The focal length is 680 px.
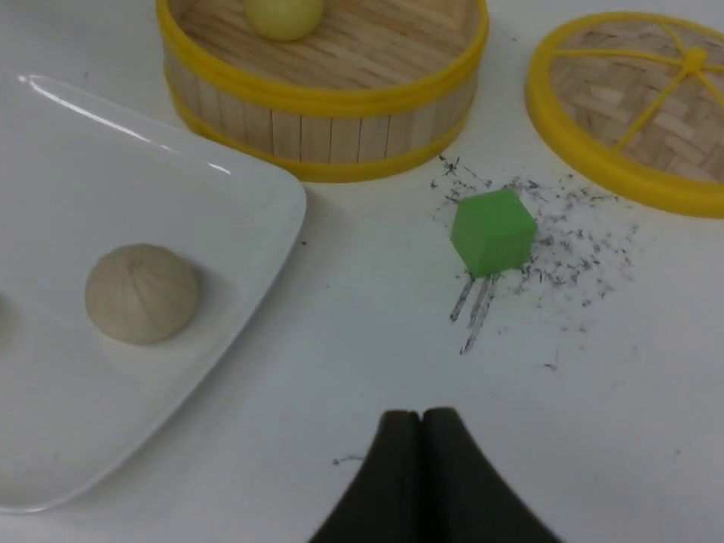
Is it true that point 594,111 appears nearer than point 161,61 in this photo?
Yes

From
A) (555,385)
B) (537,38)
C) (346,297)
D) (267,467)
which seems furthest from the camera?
(537,38)

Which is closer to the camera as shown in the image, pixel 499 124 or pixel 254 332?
pixel 254 332

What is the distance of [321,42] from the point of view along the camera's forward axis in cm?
49.8

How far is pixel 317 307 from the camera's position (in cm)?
38.0

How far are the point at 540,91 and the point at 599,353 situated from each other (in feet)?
0.704

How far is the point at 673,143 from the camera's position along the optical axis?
1.495 feet

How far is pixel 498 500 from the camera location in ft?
0.274

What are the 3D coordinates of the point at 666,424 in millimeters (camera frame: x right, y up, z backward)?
(156, -79, -345)

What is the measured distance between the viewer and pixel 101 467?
309 mm

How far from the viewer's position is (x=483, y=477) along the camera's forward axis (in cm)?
8.9

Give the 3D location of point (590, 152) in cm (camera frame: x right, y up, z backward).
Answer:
(15.3, 8.0, -45.6)

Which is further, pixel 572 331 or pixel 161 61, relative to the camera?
pixel 161 61

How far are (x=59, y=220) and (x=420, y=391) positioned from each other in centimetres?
23.0

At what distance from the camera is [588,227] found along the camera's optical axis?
17.13 inches

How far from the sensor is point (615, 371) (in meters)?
0.365

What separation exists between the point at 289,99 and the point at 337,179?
66 mm

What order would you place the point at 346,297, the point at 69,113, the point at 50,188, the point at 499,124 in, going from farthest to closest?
the point at 499,124, the point at 69,113, the point at 50,188, the point at 346,297

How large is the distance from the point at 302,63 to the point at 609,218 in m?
0.233

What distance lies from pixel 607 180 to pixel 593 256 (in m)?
0.065

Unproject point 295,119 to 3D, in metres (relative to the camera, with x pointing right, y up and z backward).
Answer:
(-0.039, 0.090, -0.407)

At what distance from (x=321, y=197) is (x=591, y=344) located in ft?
0.612

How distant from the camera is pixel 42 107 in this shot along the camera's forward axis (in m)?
0.464
